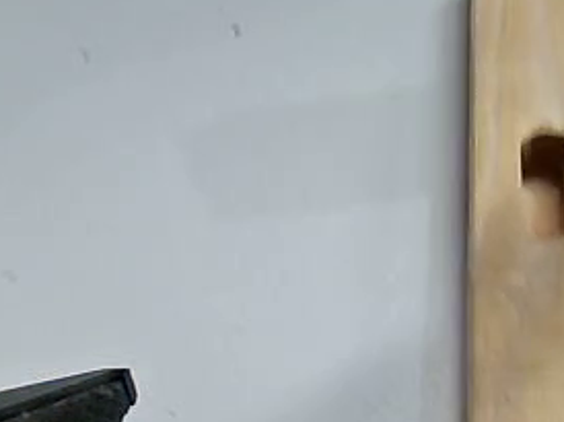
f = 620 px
How far back from the lens is the surface at (x=303, y=416)?
A: 0.226 m
B: 0.374 m
C: 0.619 m
D: 0.137 m
D
quick q: the surface at (x=476, y=350) under 0.2 m from the cam?
A: No
B: Yes
B
which one closer to camera, the surface at (x=418, y=15) or the surface at (x=472, y=260)?
A: the surface at (x=418, y=15)
B: the surface at (x=472, y=260)
B
Camera-to-surface at (x=371, y=206) range?
A: 0.175 m
B: 0.375 m
A
I'd like the distance from the camera to the surface at (x=443, y=270).
A: 0.736 m
B: 0.338 m
C: 0.155 m
C
the depth at the surface at (x=519, y=122)?
A: 0.159 m
B: 0.328 m
A
If you stretched a string from the surface at (x=443, y=270) straight to the surface at (x=519, y=122), how long would it be?
A: 0.042 m
B: 0.082 m
A
